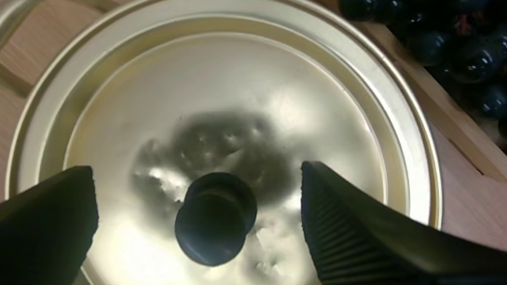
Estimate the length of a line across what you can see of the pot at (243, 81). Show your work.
Real span ≈ 16.5 cm
Opposite edges: (11, 149), (434, 149)
Apparent span = 434 - 11 = 423 px
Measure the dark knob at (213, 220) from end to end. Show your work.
Real span ≈ 3.3 cm
Opposite edges: (194, 260), (235, 177)
Apparent span = √((235 - 194)² + (260 - 177)²) = 93 px
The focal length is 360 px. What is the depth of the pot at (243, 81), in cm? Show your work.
Distance from the camera = focal length × real span / apparent span = 360 × 16.5 / 423 = 14.0 cm
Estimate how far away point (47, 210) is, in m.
0.089
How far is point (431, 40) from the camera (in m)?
0.167
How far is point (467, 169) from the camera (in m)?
0.211
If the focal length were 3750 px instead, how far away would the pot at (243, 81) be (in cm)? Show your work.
Distance from the camera = focal length × real span / apparent span = 3750 × 16.5 / 423 = 146.3 cm
